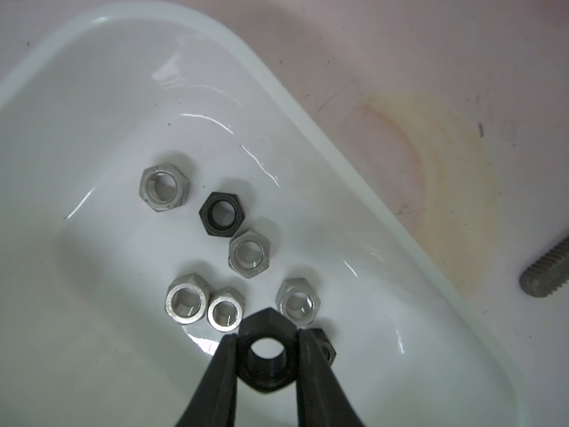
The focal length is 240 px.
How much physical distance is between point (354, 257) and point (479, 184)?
9.8 centimetres

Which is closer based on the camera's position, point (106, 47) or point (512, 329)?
point (106, 47)

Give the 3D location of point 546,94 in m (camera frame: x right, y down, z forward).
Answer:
(0.176, -0.076, 0.177)

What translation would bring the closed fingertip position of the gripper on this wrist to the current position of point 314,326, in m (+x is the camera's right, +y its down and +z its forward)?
(0.027, 0.019, 0.063)

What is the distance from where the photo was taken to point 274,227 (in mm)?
149

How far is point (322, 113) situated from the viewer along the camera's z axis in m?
0.151

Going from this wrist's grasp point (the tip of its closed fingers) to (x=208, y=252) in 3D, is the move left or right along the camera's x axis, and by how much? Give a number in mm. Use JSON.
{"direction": "left", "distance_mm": 39}

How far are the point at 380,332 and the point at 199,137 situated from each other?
6.44 inches

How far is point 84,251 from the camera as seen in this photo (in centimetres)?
13.2

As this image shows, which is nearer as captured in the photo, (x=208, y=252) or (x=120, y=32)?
(x=120, y=32)

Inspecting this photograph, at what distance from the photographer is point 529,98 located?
17.6 centimetres

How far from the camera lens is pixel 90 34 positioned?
72mm

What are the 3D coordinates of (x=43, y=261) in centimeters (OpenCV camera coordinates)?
(-14.2, 2.6, 12.8)

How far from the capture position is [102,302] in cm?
13.7

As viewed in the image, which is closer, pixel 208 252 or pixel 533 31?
pixel 208 252

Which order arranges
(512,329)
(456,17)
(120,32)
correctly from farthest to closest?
(512,329), (456,17), (120,32)

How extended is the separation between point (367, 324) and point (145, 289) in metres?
0.143

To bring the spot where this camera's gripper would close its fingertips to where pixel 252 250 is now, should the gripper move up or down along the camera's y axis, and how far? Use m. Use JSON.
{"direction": "up", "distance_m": 0.028}

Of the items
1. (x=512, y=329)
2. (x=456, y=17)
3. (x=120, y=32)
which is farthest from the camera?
(x=512, y=329)

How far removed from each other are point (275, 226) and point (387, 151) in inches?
3.36

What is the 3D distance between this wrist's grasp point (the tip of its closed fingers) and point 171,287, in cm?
6.9

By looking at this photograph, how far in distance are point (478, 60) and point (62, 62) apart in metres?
0.228

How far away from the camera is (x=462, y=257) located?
17.4cm

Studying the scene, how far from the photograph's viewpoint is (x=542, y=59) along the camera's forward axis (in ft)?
0.576

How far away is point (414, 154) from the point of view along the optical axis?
0.537ft

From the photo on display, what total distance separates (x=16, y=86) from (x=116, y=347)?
0.135 m

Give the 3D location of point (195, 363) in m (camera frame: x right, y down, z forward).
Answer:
(-0.057, 0.089, 0.149)
